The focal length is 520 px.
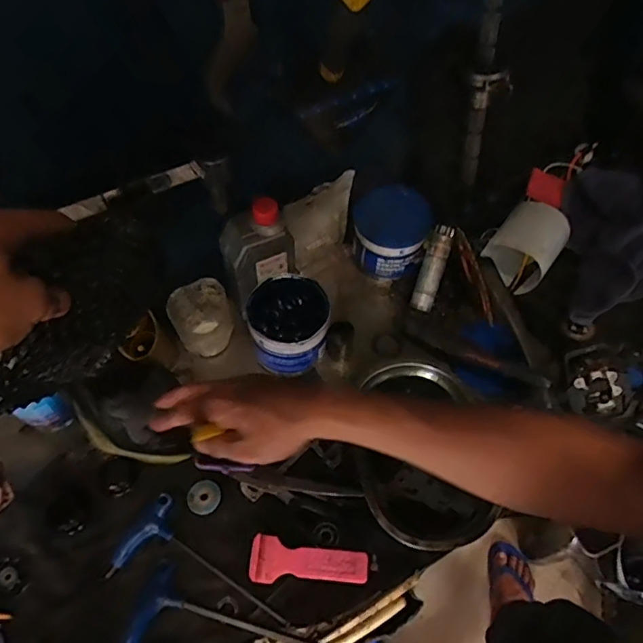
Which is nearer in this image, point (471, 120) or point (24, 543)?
point (24, 543)

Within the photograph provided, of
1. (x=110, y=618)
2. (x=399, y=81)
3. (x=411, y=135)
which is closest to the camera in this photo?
(x=110, y=618)

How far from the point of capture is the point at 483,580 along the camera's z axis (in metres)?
1.265

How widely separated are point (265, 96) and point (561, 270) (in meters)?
0.438

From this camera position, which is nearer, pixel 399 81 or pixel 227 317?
pixel 399 81

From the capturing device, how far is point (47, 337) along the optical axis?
357 mm

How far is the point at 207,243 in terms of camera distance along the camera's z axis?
677mm

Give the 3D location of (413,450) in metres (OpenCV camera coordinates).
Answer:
(0.074, 0.103, 0.417)

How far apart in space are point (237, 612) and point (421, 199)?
0.548 metres

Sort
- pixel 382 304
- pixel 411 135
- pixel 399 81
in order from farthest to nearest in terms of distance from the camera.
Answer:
pixel 382 304 → pixel 411 135 → pixel 399 81

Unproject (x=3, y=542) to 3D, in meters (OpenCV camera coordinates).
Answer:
(-0.345, 0.239, 0.562)

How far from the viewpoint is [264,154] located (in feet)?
1.809

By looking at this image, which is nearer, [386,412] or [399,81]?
[386,412]

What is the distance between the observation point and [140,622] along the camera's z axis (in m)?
0.500

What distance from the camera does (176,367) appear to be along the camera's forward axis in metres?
0.668

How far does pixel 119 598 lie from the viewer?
538mm

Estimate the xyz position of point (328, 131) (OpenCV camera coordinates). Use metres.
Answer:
(0.008, -0.210, 0.574)

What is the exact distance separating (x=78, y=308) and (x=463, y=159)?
519 mm

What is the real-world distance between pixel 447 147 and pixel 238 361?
0.400 metres

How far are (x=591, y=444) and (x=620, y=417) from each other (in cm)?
27.4

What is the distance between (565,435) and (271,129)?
1.287ft

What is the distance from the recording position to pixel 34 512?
579mm

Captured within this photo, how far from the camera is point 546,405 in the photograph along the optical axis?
62.4cm
